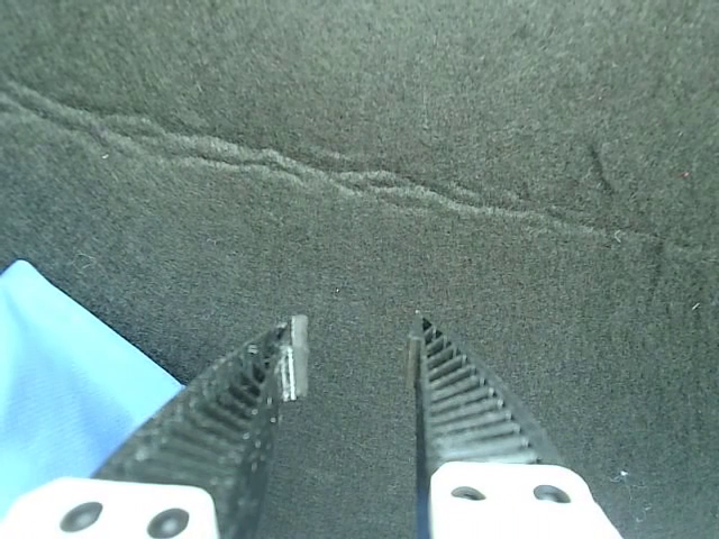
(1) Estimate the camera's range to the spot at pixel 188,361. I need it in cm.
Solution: 21.2cm
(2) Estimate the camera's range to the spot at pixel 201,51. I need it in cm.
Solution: 18.4cm
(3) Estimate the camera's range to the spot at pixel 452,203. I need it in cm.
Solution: 20.2cm
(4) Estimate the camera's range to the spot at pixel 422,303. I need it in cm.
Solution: 21.0cm
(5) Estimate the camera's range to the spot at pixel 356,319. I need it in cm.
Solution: 21.0cm
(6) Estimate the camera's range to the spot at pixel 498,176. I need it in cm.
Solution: 20.1cm
